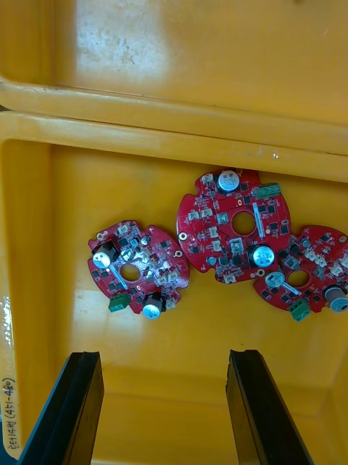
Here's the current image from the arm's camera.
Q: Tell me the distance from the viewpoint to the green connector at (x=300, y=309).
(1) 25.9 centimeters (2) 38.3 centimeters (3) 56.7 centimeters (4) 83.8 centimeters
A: 1
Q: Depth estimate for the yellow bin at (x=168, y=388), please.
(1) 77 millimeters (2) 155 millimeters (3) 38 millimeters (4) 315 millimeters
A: 4
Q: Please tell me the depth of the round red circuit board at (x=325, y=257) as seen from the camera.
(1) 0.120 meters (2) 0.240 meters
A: 2
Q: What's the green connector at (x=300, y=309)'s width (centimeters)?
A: 1.8 centimeters.
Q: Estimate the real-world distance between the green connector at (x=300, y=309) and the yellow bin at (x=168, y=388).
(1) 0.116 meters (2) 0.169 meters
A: 2
